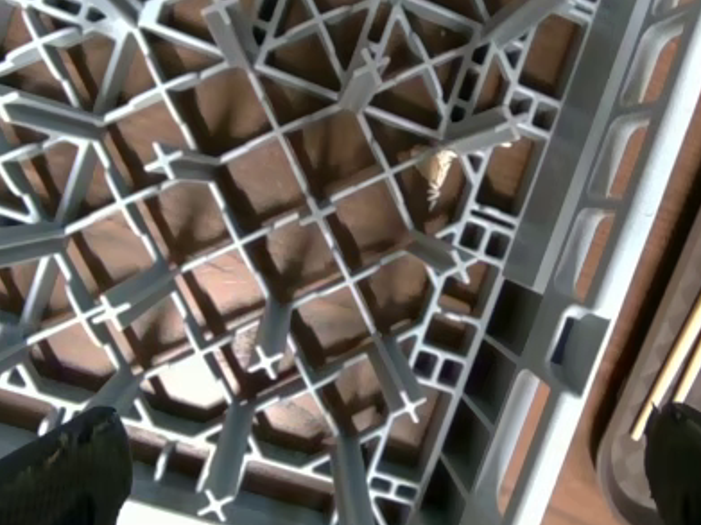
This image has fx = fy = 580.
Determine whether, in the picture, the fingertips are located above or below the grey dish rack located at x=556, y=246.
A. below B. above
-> A
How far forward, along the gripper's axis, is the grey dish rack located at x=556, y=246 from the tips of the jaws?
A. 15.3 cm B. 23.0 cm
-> A
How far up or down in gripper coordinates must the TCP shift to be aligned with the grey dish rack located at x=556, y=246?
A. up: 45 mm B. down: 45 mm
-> B
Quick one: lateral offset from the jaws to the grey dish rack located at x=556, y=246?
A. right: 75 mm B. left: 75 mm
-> A
